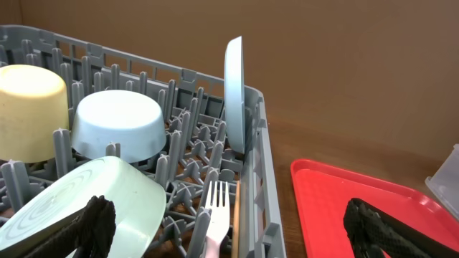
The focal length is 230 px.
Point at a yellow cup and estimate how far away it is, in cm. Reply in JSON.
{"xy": [34, 110], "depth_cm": 22.1}
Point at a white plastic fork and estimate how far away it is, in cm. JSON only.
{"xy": [219, 225], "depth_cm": 21.5}
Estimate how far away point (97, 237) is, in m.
0.084
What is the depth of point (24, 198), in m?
0.197
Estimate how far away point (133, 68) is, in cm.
47.2
